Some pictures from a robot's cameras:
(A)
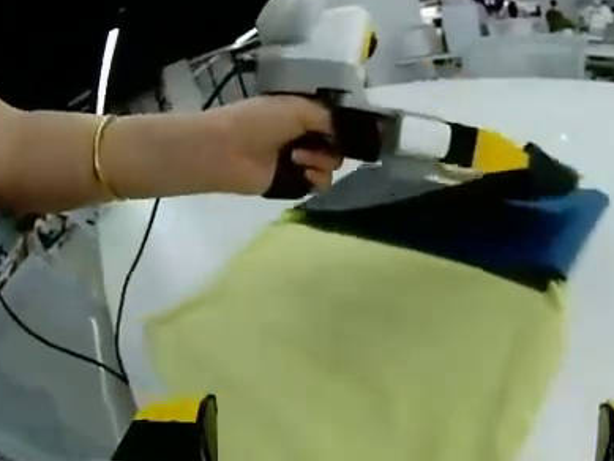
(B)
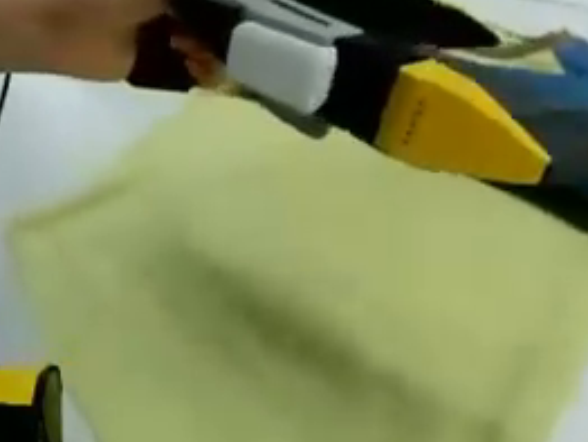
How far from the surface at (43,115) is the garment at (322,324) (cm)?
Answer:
46.5
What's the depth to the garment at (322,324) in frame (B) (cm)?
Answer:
21.8
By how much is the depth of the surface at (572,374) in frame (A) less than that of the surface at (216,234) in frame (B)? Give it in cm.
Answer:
15.2
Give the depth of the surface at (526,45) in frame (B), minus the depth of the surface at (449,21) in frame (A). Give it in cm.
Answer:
-169.8
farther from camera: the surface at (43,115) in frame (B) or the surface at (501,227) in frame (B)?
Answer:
surface at (43,115) in frame (B)
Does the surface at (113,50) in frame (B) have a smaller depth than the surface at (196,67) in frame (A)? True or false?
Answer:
True.
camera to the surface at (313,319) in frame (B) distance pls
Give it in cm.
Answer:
22.1
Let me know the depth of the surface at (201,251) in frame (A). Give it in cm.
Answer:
47.6
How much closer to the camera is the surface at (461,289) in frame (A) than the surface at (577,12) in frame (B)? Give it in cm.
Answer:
15.8
